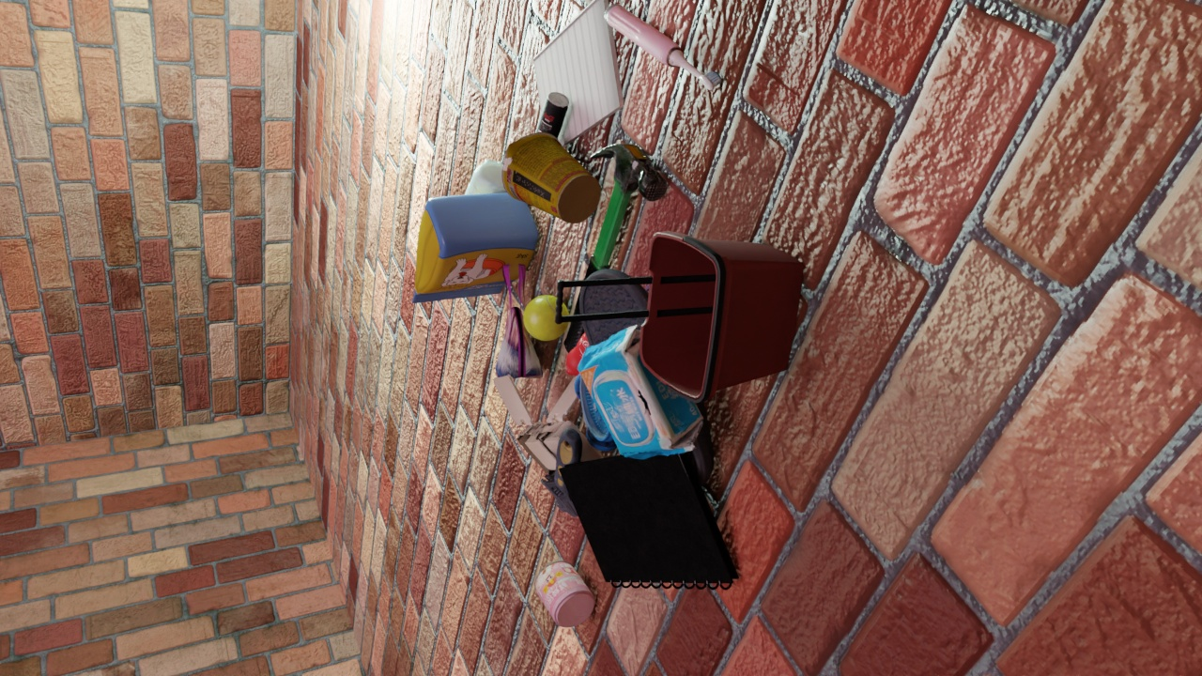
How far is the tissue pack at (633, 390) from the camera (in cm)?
90.6
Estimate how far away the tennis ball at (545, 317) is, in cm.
122.3
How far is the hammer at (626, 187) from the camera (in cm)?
110.3
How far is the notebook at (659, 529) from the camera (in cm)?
102.0
